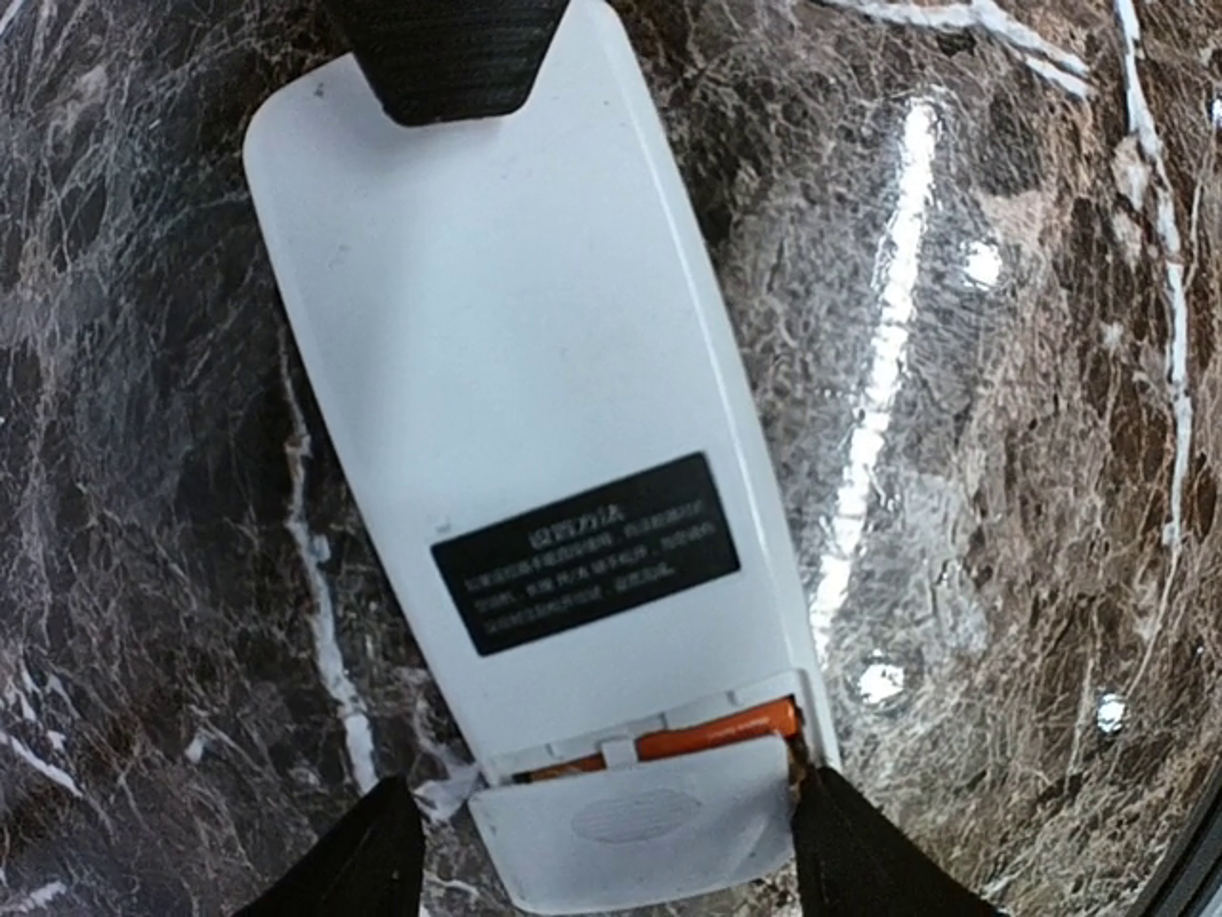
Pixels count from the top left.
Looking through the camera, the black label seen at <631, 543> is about 3 in away.
